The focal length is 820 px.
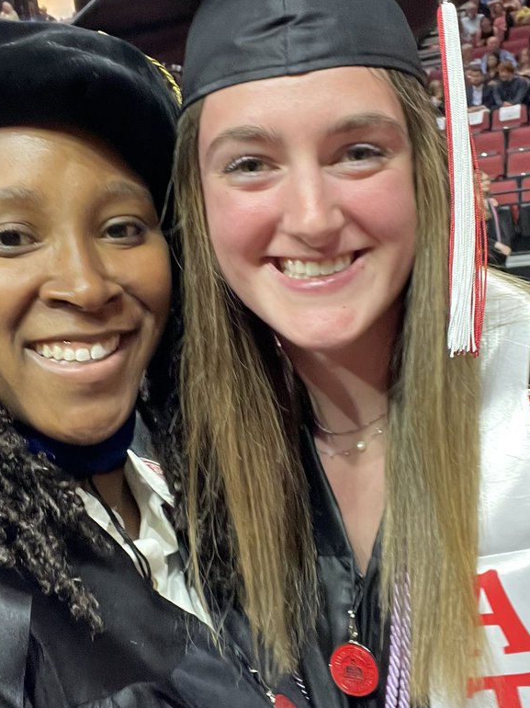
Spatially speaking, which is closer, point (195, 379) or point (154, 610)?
point (154, 610)

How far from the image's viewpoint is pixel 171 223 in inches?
53.7

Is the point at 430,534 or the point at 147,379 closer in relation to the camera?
the point at 430,534

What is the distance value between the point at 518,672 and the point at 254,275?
26.6 inches

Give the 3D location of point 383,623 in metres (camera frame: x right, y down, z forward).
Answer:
(0.17, 0.40, 1.21)

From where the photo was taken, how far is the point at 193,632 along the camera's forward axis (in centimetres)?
108

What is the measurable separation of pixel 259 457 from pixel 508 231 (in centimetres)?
622

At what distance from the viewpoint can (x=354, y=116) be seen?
114 centimetres

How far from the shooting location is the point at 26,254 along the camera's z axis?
1.06 metres

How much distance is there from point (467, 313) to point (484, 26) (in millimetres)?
10887

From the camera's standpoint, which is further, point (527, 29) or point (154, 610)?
point (527, 29)

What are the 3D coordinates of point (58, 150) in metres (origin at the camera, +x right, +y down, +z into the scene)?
(-0.27, -0.27, 1.08)

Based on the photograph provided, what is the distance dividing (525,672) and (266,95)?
90 cm

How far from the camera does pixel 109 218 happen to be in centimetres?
113

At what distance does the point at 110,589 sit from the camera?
1.03m

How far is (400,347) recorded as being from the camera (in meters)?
1.29

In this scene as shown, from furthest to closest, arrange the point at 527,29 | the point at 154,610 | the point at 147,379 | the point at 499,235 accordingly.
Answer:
1. the point at 527,29
2. the point at 499,235
3. the point at 147,379
4. the point at 154,610

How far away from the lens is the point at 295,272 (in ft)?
3.84

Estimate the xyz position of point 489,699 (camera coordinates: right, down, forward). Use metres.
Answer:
(0.32, 0.49, 1.17)

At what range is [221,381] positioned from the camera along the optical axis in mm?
1331

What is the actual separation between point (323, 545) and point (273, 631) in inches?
6.6

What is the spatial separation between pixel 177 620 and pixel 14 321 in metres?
0.44

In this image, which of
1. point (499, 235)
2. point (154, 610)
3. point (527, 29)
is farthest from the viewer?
point (527, 29)
